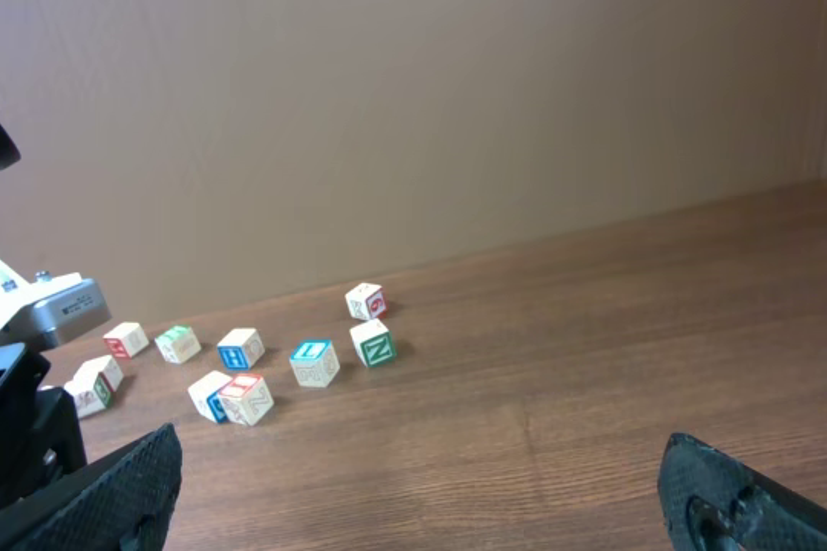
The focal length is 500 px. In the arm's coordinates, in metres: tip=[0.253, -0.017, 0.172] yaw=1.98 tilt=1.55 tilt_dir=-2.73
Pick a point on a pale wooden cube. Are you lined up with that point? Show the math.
Pale wooden cube: at (247, 398)
Going straight down, the gripper lands: below the picture
Offset right in the picture: about -0.182 m
Offset up in the picture: about 0.256 m
Picture right, in the arm's axes = (cos(yaw), sin(yaw)) = (cos(1.98), sin(1.98)) = (-0.398, 0.917)
Picture up, in the arm's axes = (-sin(yaw), cos(yaw)) = (-0.917, -0.398)
Move = offset right * picture right + offset up * picture up = -0.182 * (-0.398, 0.917) + 0.256 * (-0.917, -0.398) = (-0.162, -0.269) m
Target = tip + move = (0.253, -0.017) + (-0.162, -0.269) = (0.091, -0.286) m
Length of the move = sqrt((-0.162)^2 + (-0.269)^2) = 0.314 m
Lined up (within 0.02 m)? 0.314 >= 0.02, so no
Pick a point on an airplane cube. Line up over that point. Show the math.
Airplane cube: at (314, 365)
Going straight down, the gripper lands: below the picture
Offset right in the picture: about -0.130 m
Offset up in the picture: about 0.288 m
Picture right, in the arm's axes = (cos(yaw), sin(yaw)) = (cos(1.98), sin(1.98)) = (-0.398, 0.917)
Picture up, in the arm's axes = (-sin(yaw), cos(yaw)) = (-0.917, -0.398)
Move = offset right * picture right + offset up * picture up = -0.130 * (-0.398, 0.917) + 0.288 * (-0.917, -0.398) = (-0.212, -0.234) m
Target = tip + move = (0.253, -0.017) + (-0.212, -0.234) = (0.041, -0.251) m
Length of the move = sqrt((-0.212)^2 + (-0.234)^2) = 0.316 m
Lined up before moving (within 0.02 m)? 0.316 >= 0.02, so no
